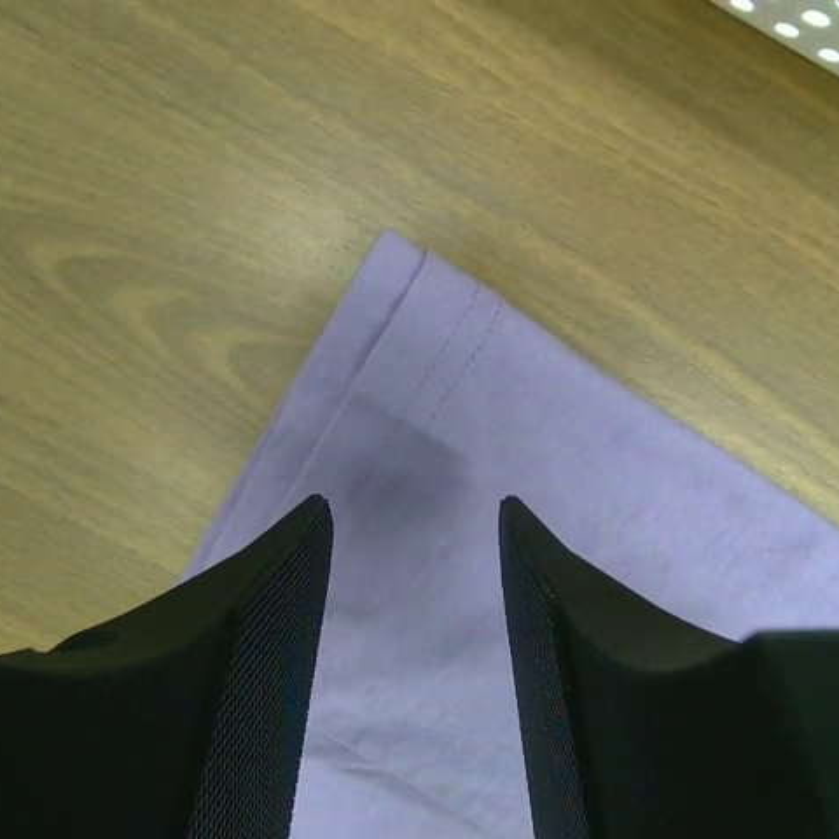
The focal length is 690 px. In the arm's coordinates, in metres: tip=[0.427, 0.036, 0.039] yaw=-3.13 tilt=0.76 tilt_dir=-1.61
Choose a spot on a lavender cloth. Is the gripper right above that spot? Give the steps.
Lavender cloth: at (432, 406)
Spot straight below the gripper: (412, 481)
Error right in the picture ≈ 0.005 m
Error up in the picture ≈ 0.019 m
Picture right, in the arm's axes = (cos(yaw), sin(yaw)) = (cos(-3.13), sin(-3.13)) = (-1.000, -0.012)
Picture up, in the arm's axes = (-sin(yaw), cos(yaw)) = (0.012, -1.000)
Move = error right · picture right + error up · picture up = 0.005 · (-1.000, -0.012) + 0.019 · (0.012, -1.000) = (-0.005, -0.019) m
Target = tip + move = (0.427, 0.036) + (-0.005, -0.019) = (0.422, 0.017) m
Length of the move = √((-0.005)² + (-0.019)²) = 0.01965 m
Lined up (within 0.02 m)? 0.01965 < 0.02, so yes
